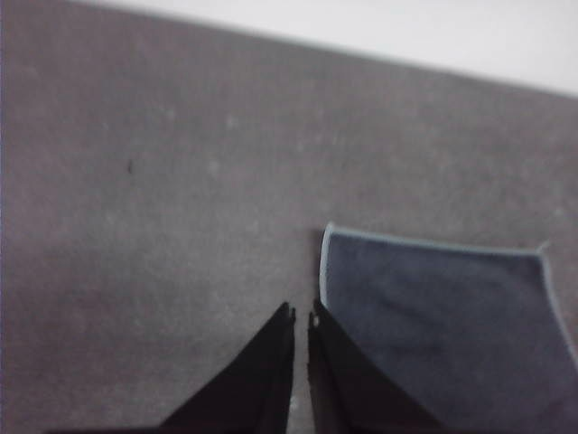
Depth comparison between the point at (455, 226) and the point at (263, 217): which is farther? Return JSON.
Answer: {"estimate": "point at (455, 226)"}
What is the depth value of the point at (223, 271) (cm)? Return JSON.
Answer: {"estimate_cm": 35.6}
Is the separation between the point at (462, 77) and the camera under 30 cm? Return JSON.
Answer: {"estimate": false}
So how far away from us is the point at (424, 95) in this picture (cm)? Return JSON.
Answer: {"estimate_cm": 60.8}
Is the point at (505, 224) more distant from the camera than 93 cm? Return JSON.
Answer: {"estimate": false}
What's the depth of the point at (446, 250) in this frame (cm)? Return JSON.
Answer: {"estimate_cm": 43.8}
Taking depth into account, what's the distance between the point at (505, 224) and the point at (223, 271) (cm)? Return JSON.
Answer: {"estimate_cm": 33.7}
